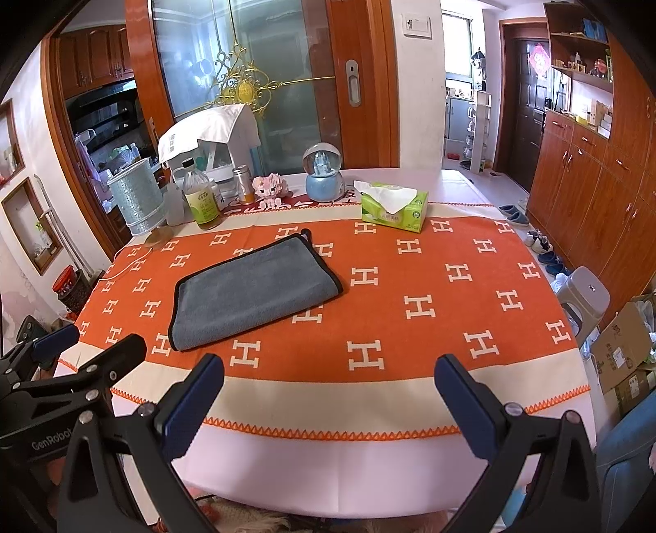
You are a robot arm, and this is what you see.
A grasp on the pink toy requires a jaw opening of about nine centimetres.
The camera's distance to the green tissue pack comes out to forty-eight centimetres.
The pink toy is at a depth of sixty-two centimetres.
